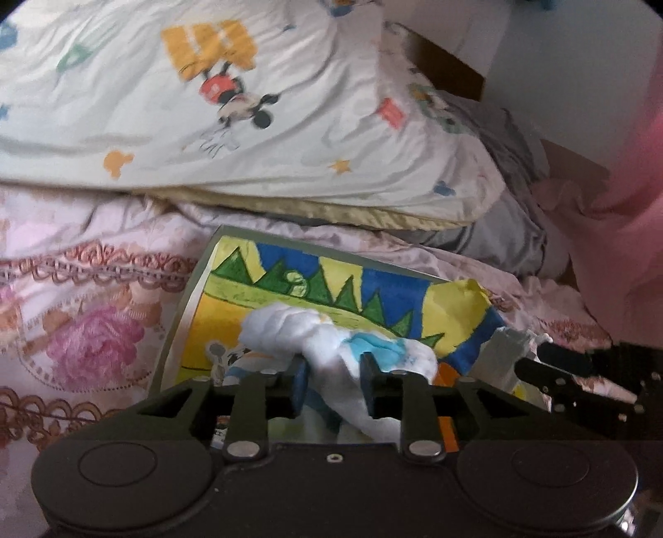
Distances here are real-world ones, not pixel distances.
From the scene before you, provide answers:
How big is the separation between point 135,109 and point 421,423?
1.172ft

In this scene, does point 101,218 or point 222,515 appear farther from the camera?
point 101,218

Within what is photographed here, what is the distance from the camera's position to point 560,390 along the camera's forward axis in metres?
0.16

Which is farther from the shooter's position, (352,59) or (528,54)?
(528,54)

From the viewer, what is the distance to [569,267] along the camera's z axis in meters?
0.67

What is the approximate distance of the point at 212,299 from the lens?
28.5 cm

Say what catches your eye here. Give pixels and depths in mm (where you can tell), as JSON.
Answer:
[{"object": "pink floral quilt", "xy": [83, 323], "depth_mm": 196}, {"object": "cartoon-mouse pillow", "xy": [249, 104], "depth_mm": 289}, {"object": "open storage box", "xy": [232, 298], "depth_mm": 296}, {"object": "white padded cloth", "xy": [332, 335]}]

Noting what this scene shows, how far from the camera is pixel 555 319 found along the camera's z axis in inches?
20.04

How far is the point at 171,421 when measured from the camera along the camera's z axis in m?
0.06

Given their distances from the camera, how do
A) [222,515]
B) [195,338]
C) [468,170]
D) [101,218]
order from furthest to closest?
[468,170]
[101,218]
[195,338]
[222,515]

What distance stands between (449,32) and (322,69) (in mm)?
1058

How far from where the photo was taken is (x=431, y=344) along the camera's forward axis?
0.34 metres

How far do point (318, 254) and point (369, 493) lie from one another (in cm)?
32.9

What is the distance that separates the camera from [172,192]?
0.30m

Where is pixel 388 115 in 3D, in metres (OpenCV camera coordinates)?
(0.069, -0.224, 0.359)

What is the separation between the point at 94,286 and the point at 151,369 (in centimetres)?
11.1

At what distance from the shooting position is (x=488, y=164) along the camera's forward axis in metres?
0.48

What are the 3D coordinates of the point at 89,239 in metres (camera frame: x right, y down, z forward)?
(-0.265, -0.050, 0.253)
